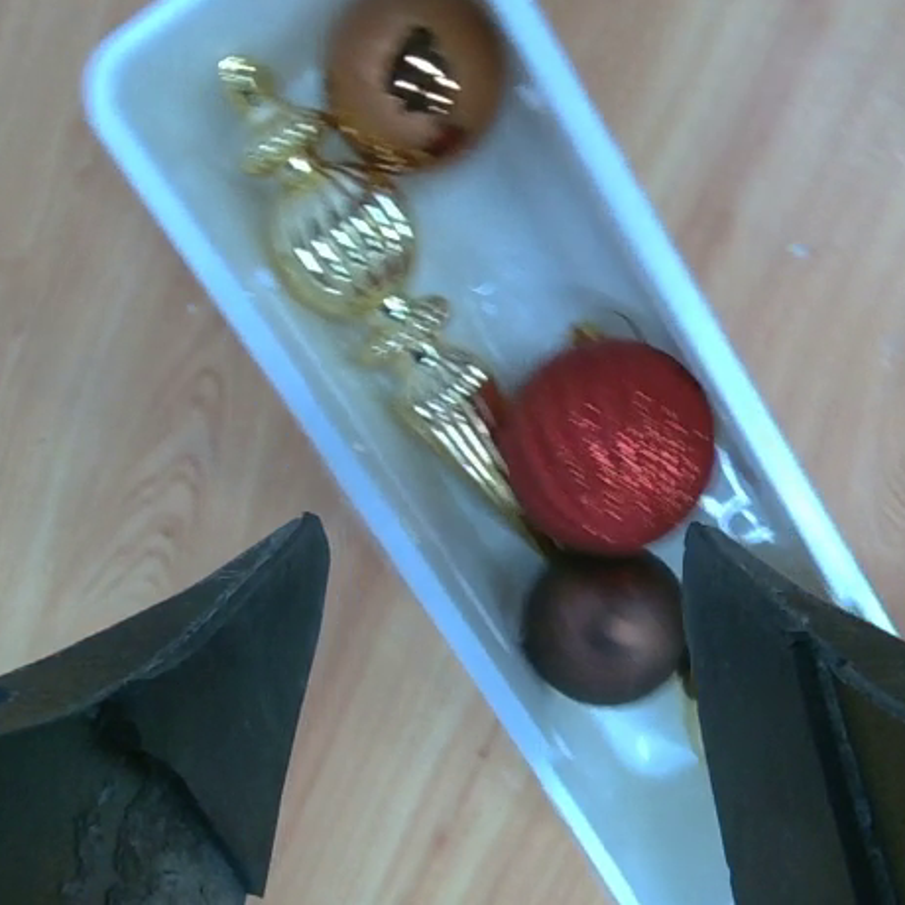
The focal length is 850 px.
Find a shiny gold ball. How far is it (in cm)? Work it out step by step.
Position in the image: (416, 48)
Endpoints: (325, 75), (506, 75)
Apparent span = 506 - 325 = 181 px
True span: about 4.4 cm
Depth = focal length * true span / apparent span = 850 * 4.4 / 181 = 20.7 cm
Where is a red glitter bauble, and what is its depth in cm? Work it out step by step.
Position in the image: (606, 423)
Endpoints: (563, 352), (656, 538)
Apparent span = sqrt((656 - 563)^2 + (538 - 352)^2) = 208 px
True span: about 5.3 cm
Depth = focal length * true span / apparent span = 850 * 5.3 / 208 = 21.7 cm
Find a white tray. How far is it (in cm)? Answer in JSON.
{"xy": [538, 217], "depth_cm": 24.8}
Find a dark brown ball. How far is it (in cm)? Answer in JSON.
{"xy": [601, 610], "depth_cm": 23.1}
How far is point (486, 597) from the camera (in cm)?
24.0
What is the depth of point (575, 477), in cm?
21.3
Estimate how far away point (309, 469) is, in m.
0.27
